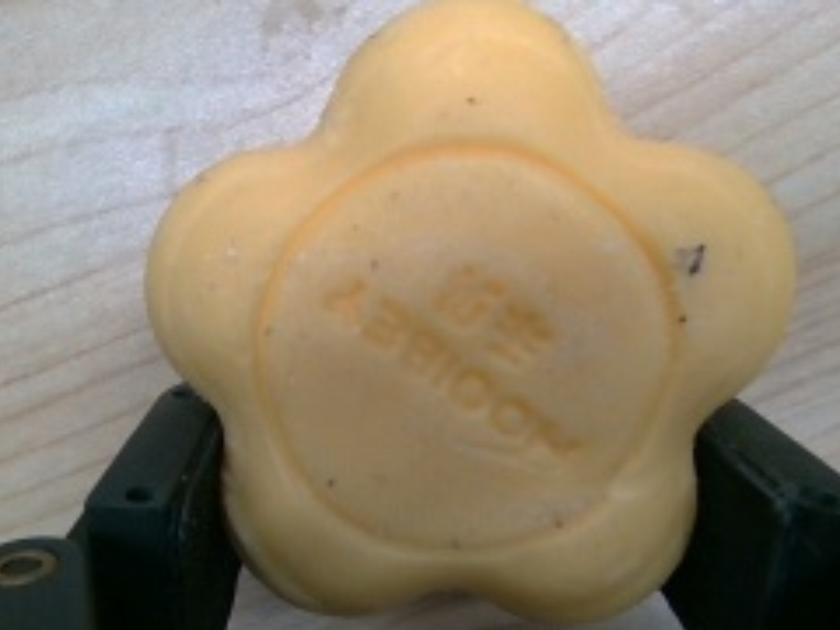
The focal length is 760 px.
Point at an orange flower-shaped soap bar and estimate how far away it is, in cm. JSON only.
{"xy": [470, 288], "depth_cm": 6.7}
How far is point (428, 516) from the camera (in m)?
0.074
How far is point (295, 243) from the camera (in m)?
0.069
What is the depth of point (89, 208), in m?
0.104
